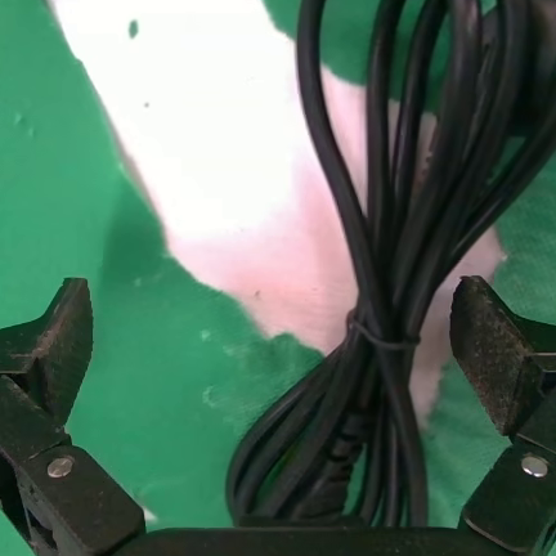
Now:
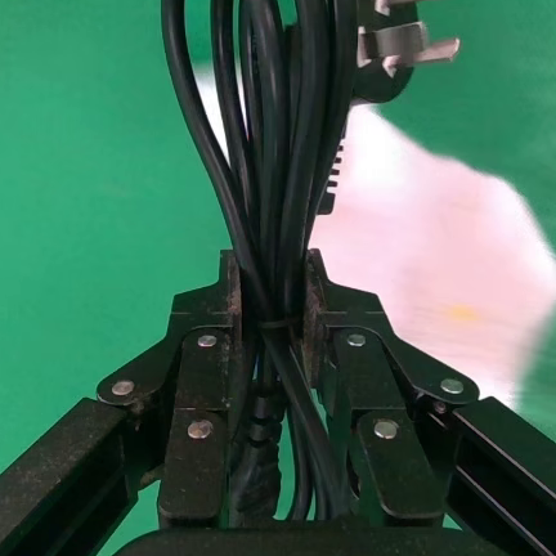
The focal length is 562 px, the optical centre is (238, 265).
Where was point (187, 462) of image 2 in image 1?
on the gripper
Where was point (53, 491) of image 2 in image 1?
on the gripper
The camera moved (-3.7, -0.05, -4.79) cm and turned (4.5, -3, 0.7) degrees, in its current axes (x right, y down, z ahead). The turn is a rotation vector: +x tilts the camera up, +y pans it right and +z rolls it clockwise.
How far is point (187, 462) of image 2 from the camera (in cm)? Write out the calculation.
Same point in image 1: it moves with the camera, so can't triangulate
Estimated depth ≈ 8.9 cm
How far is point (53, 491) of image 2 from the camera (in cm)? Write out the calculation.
Same point in image 1: it moves with the camera, so can't triangulate
Estimated depth ≈ 8.7 cm
